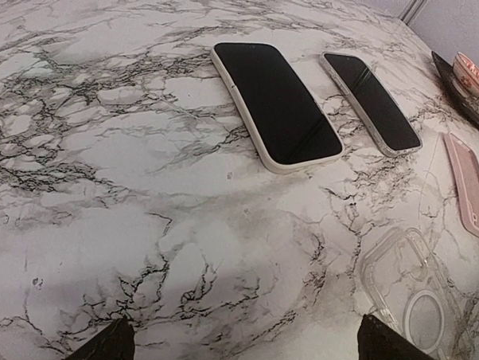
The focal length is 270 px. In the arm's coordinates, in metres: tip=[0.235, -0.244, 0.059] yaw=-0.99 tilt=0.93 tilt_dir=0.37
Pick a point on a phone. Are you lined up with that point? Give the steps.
Phone: at (294, 135)
Where the gripper would land if it went straight down: (221, 332)
Gap right in the image ≈ 0.051 m
Gap up in the image ≈ 0.138 m
Image right, in the arm's axes = (cos(yaw), sin(yaw)) = (cos(-0.99), sin(-0.99)) = (0.549, -0.836)
Image up, in the arm's axes = (-sin(yaw), cos(yaw)) = (0.836, 0.549)
Move = gap right × image right + gap up × image up = 0.051 × (0.549, -0.836) + 0.138 × (0.836, 0.549) = (0.143, 0.033) m
Goal = tip + move = (0.235, -0.244) + (0.143, 0.033) = (0.378, -0.211) m
Distance to move = √(0.143² + 0.033²) = 0.147 m
Lined up (within 0.02 m)? 0.147 ≥ 0.02, so no
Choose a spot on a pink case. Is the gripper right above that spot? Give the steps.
Pink case: at (473, 195)
Where the gripper would land if it went straight down: (221, 332)
Gap right in the image ≈ 0.319 m
Gap up in the image ≈ 0.121 m
Image right, in the arm's axes = (cos(yaw), sin(yaw)) = (cos(-0.99), sin(-0.99)) = (0.549, -0.836)
Image up, in the arm's axes = (-sin(yaw), cos(yaw)) = (0.836, 0.549)
Move = gap right × image right + gap up × image up = 0.319 × (0.549, -0.836) + 0.121 × (0.836, 0.549) = (0.276, -0.200) m
Goal = tip + move = (0.235, -0.244) + (0.276, -0.200) = (0.511, -0.444) m
Distance to move = √(0.276² + (-0.200)²) = 0.341 m
Lined up (within 0.02 m)? 0.341 ≥ 0.02, so no
